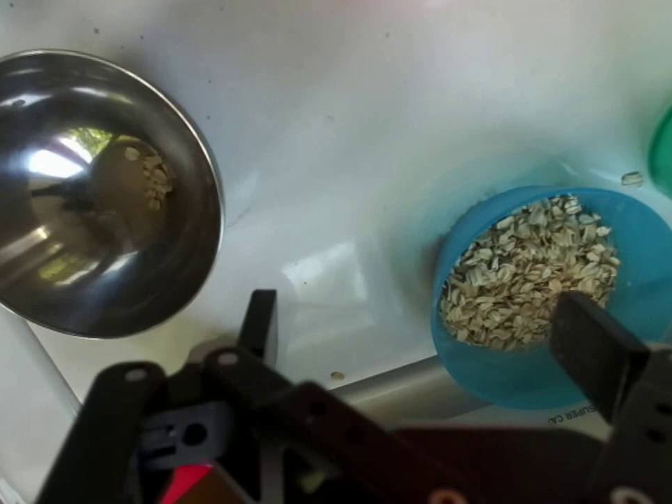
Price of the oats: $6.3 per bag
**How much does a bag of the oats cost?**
A bag of the oats costs $6.3.

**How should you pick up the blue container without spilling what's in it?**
Grip it firmly by the rim or side and keep it upright, moving slowly so the flakes don't tip out.

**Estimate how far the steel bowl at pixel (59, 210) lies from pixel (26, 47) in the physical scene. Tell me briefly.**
About 7.9 cm apart.

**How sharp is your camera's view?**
Slightly soft, with a blurry gripper.

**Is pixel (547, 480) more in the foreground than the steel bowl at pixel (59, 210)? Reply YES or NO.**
YES

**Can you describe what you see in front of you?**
A shiny metal bowl with a few pale flakes in it is on the left, and a blue container holding many more oat-like flakes is on the right. They rest on a white surface with a few stray flakes and specks, and part of a green object shows at the right edge. Dark gripper parts fill the bottom of the view.

